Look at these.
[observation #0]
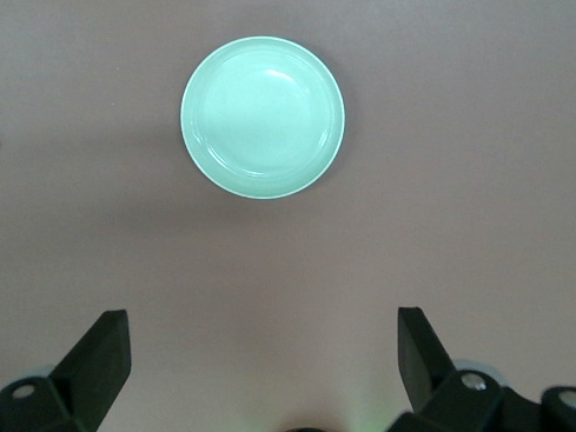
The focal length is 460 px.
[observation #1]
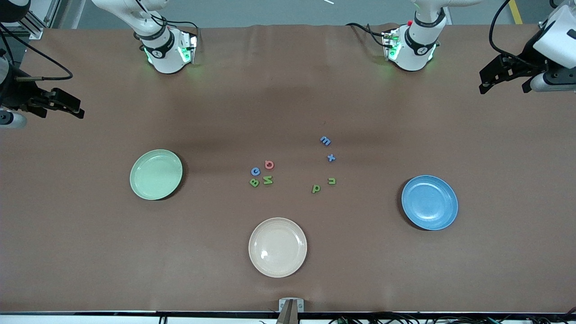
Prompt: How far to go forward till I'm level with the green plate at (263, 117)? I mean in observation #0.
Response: About 41.7 cm.

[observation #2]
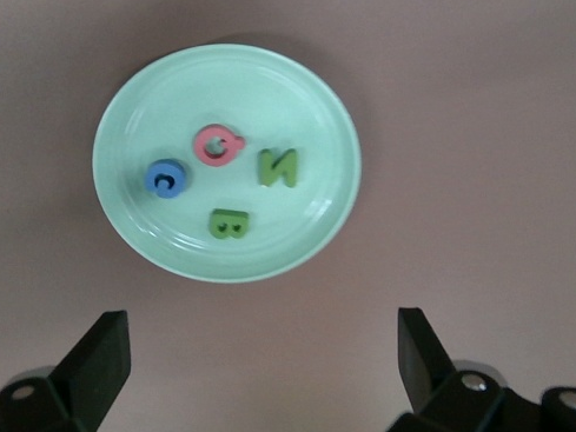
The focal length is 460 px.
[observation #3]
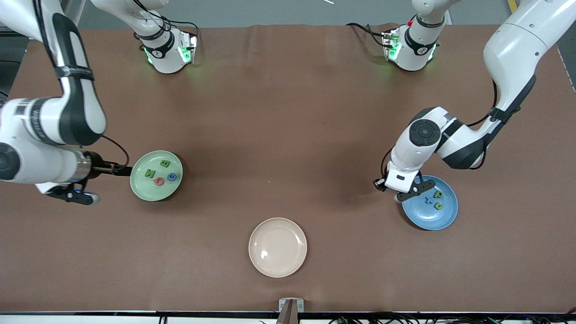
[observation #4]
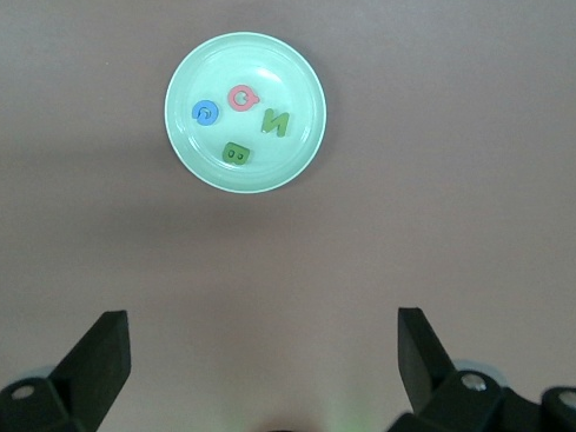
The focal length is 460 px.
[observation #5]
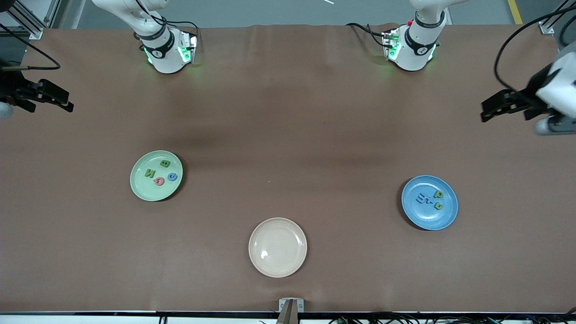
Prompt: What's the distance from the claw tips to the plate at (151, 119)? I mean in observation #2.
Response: About 21.8 cm.

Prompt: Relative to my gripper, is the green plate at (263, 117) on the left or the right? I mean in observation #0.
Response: Left.

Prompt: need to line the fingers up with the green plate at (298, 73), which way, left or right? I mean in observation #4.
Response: Right.

